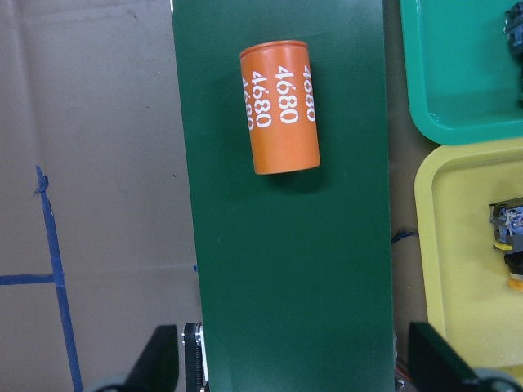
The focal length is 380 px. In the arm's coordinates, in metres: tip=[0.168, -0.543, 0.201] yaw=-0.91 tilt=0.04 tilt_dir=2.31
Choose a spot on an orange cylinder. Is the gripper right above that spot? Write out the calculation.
Orange cylinder: at (279, 97)
Where the gripper would land: (287, 256)
Error right in the picture ≈ -0.004 m
Error up in the picture ≈ 0.112 m
Picture right, in the arm's axes = (cos(yaw), sin(yaw)) = (cos(-0.91), sin(-0.91)) = (0.614, -0.790)
Picture up, in the arm's axes = (-sin(yaw), cos(yaw)) = (0.790, 0.614)
Move = error right · picture right + error up · picture up = -0.004 · (0.614, -0.790) + 0.112 · (0.790, 0.614) = (0.086, 0.072) m
Goal = tip + move = (0.168, -0.543) + (0.086, 0.072) = (0.254, -0.471) m
Length of the move = √(0.086² + 0.072²) = 0.112 m
Lined up (within 0.02 m)? 0.112 ≥ 0.02, so no
